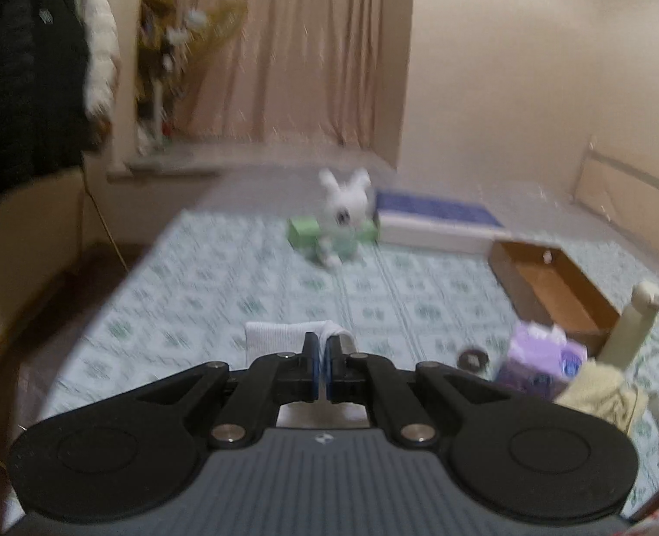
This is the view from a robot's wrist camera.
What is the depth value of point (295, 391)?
approx. 3.7 inches
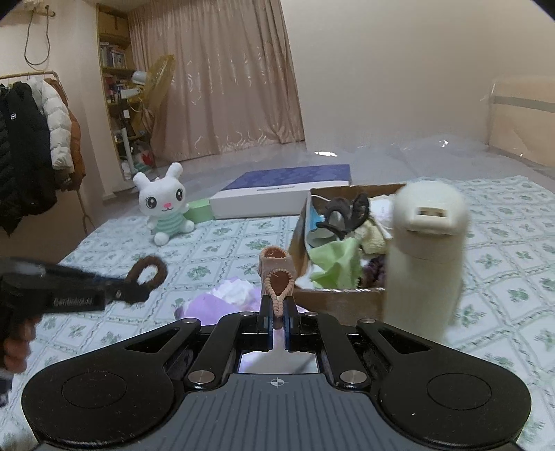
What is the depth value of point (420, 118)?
approx. 46.8 inches
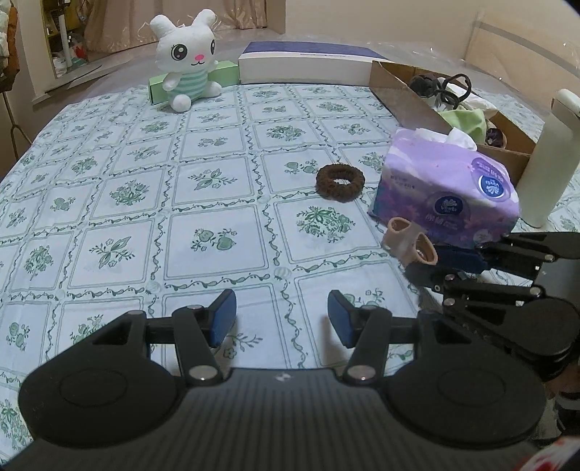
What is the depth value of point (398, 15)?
approx. 40.3 inches
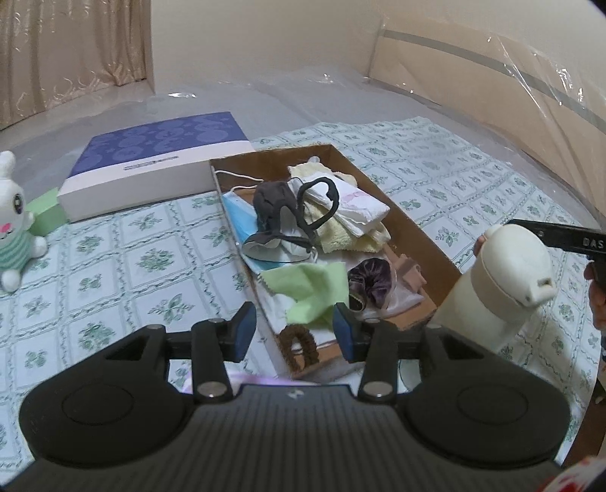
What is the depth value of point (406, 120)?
approx. 34.0 inches
